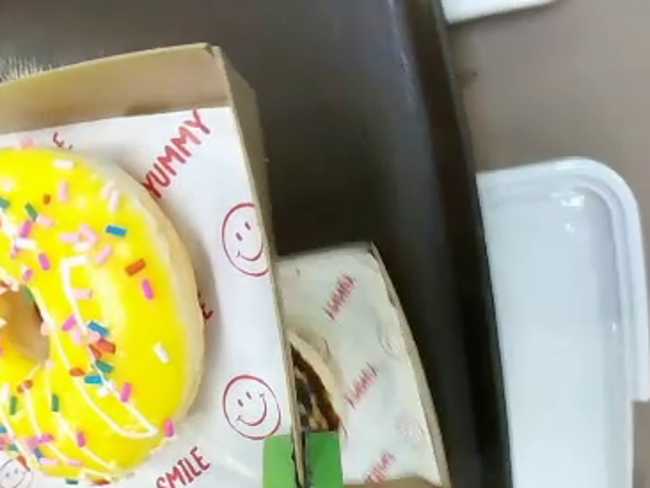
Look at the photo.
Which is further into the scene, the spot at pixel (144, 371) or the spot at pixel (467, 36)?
the spot at pixel (467, 36)
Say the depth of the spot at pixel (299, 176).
27.6 cm
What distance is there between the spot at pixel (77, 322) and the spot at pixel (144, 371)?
2.0 cm
